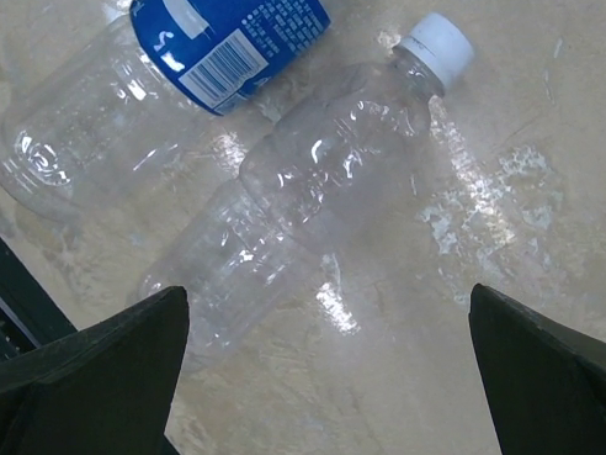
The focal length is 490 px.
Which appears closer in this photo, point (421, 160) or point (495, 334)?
point (495, 334)

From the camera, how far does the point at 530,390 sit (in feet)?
0.324

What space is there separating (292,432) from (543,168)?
0.736ft

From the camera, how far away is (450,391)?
0.967 feet

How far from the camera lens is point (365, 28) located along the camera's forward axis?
24.9 cm

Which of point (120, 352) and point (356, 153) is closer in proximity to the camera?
point (120, 352)

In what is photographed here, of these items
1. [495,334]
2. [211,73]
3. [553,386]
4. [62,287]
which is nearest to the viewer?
[553,386]

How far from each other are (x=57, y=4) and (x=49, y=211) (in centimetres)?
11.6

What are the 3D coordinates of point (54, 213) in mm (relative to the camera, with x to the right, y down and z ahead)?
(-118, -6, 237)

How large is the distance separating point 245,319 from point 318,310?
0.168 ft

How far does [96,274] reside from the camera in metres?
0.304

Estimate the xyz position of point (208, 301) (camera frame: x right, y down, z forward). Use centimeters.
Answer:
(-4.7, 3.7, 24.7)

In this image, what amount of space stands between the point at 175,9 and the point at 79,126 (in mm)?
67

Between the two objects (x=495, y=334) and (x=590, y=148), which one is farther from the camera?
(x=590, y=148)

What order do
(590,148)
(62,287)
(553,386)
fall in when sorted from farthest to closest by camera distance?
(62,287) > (590,148) > (553,386)

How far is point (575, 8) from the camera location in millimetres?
234

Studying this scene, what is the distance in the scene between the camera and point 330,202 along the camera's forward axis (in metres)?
0.236

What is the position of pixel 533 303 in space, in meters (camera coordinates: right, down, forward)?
(0.135, 0.045, 0.274)

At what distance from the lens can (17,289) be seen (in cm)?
31.3

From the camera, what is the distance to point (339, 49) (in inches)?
9.98

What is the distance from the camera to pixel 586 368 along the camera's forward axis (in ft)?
0.260

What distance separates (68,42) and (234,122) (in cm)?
9.9

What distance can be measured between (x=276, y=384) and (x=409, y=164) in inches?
6.30
